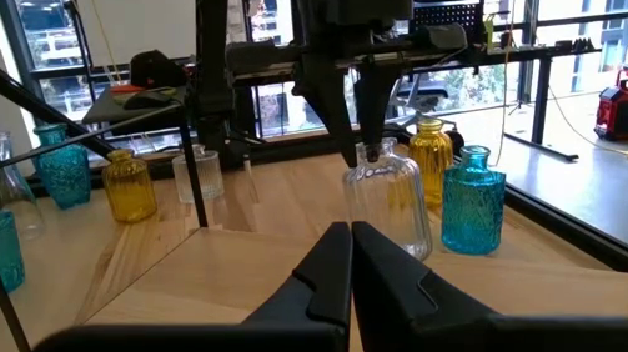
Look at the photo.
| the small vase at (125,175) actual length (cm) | 10.2 |
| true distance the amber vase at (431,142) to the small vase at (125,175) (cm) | 41.7 |
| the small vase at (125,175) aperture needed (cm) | 5.9 |
